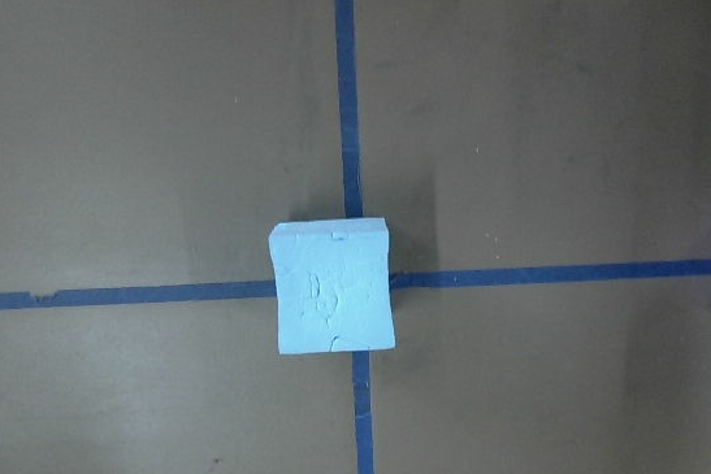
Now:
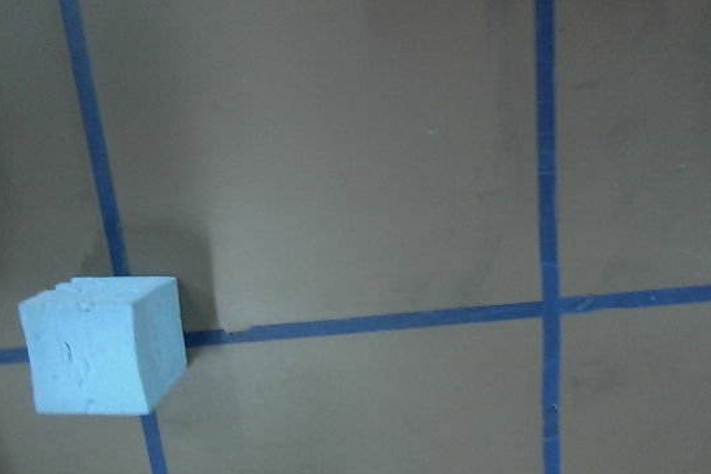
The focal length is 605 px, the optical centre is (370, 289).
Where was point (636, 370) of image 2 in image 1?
[442, 349]
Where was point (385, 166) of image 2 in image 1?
[193, 135]
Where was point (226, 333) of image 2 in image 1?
[32, 296]
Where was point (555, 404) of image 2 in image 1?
[365, 381]
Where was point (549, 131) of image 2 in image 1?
[351, 109]
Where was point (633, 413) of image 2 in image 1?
[441, 392]
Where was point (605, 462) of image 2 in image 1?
[415, 441]
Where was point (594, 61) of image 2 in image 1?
[393, 43]
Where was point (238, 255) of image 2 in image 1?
[45, 217]
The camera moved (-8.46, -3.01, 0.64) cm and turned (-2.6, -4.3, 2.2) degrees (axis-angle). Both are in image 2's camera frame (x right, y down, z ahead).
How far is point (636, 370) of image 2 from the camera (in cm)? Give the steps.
Same point in image 1: (442, 349)
Lens distortion: small
With the camera's turn undone = (442, 349) rotated by (2.6, 4.3, -2.2) degrees = (490, 318)
Parallax in x = 490 - 636 = -146 px
Pixels from centre = 490 - 370 = 120 px
Depth = (focal length × move right - pixels from centre × move ahead) / parallax = (605 × (-8.46) - 120 × 0.64) / (-146) = (-5118.3 - 76.8) / (-146) = -5195.1 / (-146) = 35.6 cm
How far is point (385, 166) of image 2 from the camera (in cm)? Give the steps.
Same point in image 1: (193, 135)
Lens distortion: small
With the camera's turn undone = (193, 135) rotated by (2.6, 4.3, -2.2) degrees = (233, 115)
Parallax in x = 233 - 385 = -152 px
Pixels from centre = 233 - 370 = -137 px
Depth = (focal length × move right - pixels from centre × move ahead) / parallax = (605 × (-8.46) - (-137) × 0.64) / (-152) = (-5118.3 - (-87.68)) / (-152) = -5030.62 / (-152) = 33.1 cm
